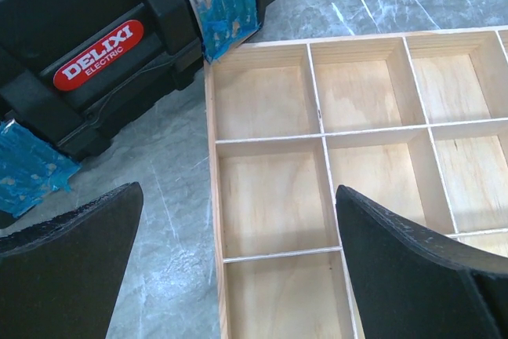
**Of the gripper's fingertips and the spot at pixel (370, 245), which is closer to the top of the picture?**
The gripper's fingertips are nearer the top of the picture than the spot at pixel (370, 245).

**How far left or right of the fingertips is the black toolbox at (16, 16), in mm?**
About 133 millimetres left, I think.

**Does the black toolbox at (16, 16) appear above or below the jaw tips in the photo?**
The black toolbox at (16, 16) appears above the jaw tips in the photo.

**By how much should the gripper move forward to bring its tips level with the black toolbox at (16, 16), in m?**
0.104 metres in the pointing direction.

